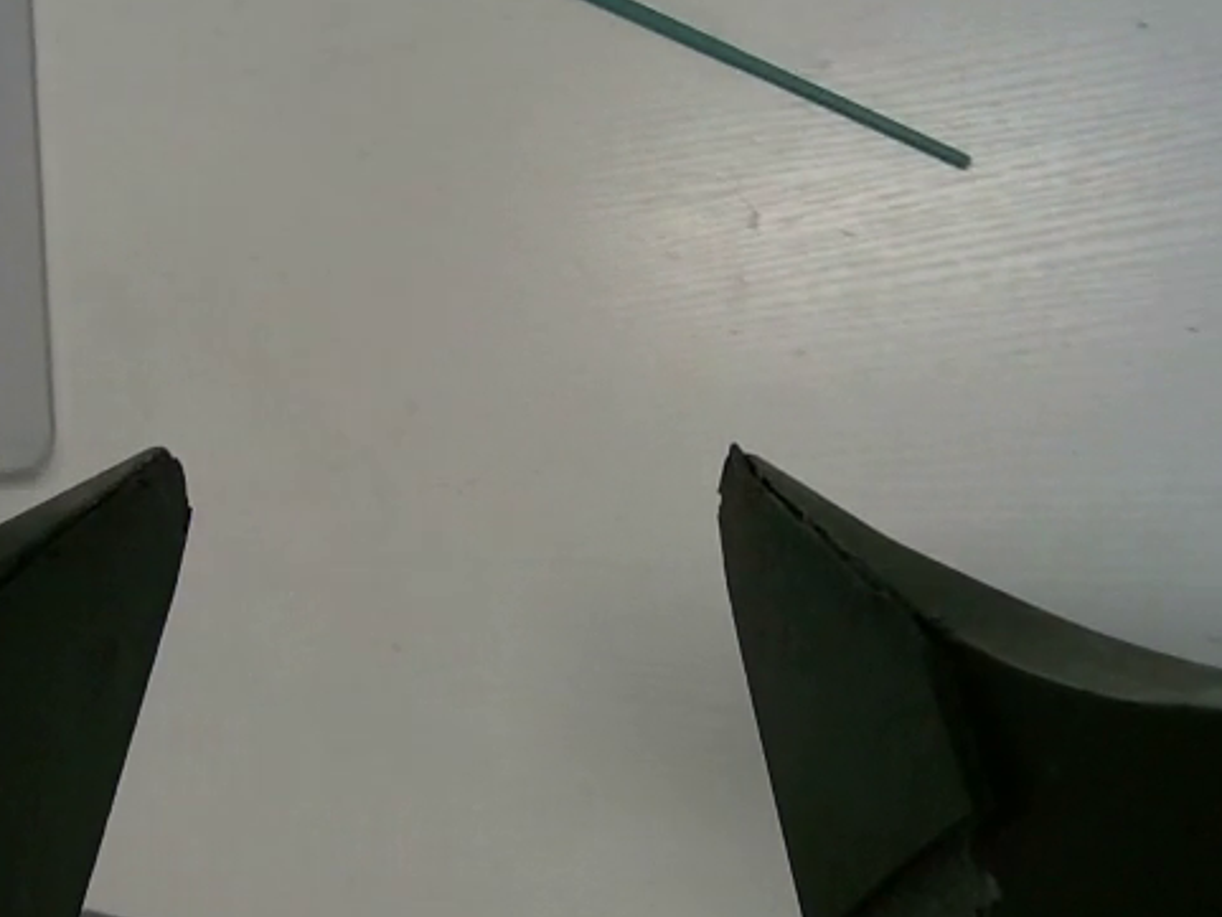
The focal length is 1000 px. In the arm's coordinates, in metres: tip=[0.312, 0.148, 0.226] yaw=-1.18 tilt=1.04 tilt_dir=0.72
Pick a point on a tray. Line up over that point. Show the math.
Tray: pixel (24, 196)
Spot straight below the gripper: (777, 450)
Gap right in the image ≈ -0.369 m
Gap up in the image ≈ 0.122 m
Image right, in the arm's axes = (cos(yaw), sin(yaw)) = (cos(-1.18), sin(-1.18)) = (0.381, -0.925)
Image up, in the arm's axes = (-sin(yaw), cos(yaw)) = (0.925, 0.381)
Move = gap right × image right + gap up × image up = -0.369 × (0.381, -0.925) + 0.122 × (0.925, 0.381) = (-0.028, 0.388) m
New position = tip + move = (0.312, 0.148) + (-0.028, 0.388) = (0.284, 0.536) m
Distance to move = √((-0.028)² + 0.388²) = 0.389 m
Lined up already (within 0.02 m)? 0.389 ≥ 0.02, so no
